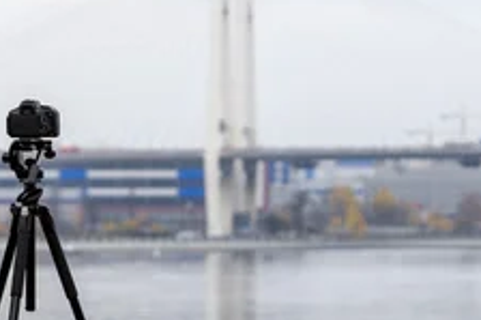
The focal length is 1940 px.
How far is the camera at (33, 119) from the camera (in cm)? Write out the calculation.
Endpoints: (6, 120), (60, 120)
Actual size ~ 16.8 cm
Size in pixels = 60 - 6 = 54 px
Depth = focal length * actual size / size in pixels = 1940 * 16.8 / 54 = 603.6 cm
